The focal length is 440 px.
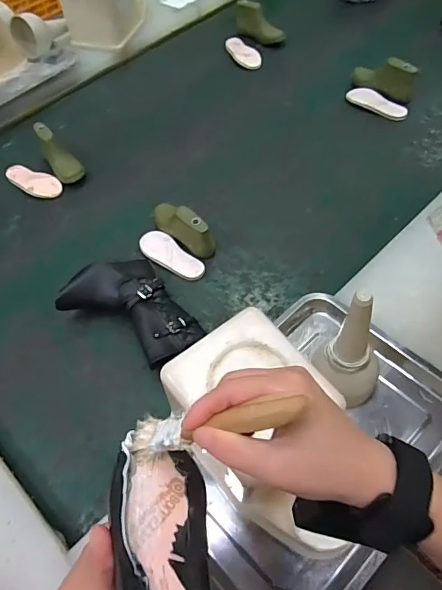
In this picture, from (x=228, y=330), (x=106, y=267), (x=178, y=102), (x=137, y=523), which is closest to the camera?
(x=137, y=523)

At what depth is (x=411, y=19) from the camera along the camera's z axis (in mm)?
1257

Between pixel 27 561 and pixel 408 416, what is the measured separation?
0.500 m

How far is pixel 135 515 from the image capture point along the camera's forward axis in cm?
26.0

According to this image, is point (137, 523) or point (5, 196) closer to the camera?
point (137, 523)

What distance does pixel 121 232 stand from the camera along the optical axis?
34.02 inches

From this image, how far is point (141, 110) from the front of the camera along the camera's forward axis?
3.496 ft

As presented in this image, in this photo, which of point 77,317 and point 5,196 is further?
point 5,196

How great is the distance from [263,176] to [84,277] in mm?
440

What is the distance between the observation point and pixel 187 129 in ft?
3.319

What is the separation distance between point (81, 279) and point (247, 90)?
0.662 metres

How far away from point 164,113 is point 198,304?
53.4 centimetres

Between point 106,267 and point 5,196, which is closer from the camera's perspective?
point 106,267

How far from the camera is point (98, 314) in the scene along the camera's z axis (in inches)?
29.10

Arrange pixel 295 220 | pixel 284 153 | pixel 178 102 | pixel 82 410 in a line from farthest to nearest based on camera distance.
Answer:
pixel 178 102 > pixel 284 153 > pixel 295 220 > pixel 82 410

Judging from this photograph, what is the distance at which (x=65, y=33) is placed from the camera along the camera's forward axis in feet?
3.856

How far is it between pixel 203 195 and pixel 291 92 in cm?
35.8

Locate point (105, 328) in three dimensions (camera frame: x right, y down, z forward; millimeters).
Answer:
(-188, 55, 725)

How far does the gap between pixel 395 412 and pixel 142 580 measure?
0.425 metres

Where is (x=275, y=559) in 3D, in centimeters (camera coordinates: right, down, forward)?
(6.3, 30.5, 48.6)

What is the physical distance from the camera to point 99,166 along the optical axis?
96.1 cm

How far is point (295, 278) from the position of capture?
0.763 meters

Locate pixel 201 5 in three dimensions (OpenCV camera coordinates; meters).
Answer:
(-0.053, -0.798, 1.291)
